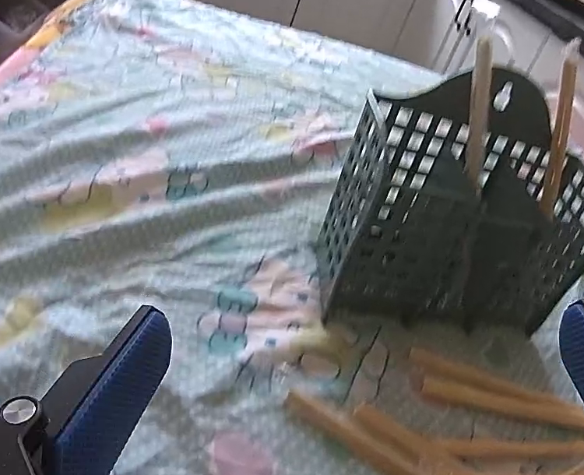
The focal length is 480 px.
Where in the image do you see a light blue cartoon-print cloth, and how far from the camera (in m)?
(87, 185), 0.313 m

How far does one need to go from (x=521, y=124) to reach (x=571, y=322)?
228 millimetres

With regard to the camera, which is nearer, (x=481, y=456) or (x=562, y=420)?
(x=481, y=456)

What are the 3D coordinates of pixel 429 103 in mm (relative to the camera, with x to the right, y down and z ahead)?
(84, -83, 281)

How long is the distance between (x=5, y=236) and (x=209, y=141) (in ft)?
0.64

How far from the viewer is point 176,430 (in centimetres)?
21.7

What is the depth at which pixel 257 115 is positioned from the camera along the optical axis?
0.45 meters

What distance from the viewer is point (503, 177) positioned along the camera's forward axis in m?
0.30

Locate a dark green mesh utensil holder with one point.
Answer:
(461, 224)

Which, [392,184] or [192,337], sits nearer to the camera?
[392,184]

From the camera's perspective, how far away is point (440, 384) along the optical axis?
0.903 ft

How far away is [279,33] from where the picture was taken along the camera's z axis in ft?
2.10

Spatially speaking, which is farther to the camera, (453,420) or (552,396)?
(552,396)

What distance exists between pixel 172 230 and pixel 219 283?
0.05m

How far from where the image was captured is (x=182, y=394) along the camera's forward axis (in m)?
0.23

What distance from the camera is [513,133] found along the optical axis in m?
0.29

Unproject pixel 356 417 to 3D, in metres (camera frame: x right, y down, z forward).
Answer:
(0.032, 0.098, 0.245)

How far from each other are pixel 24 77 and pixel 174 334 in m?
0.30

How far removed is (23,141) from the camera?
32.7cm
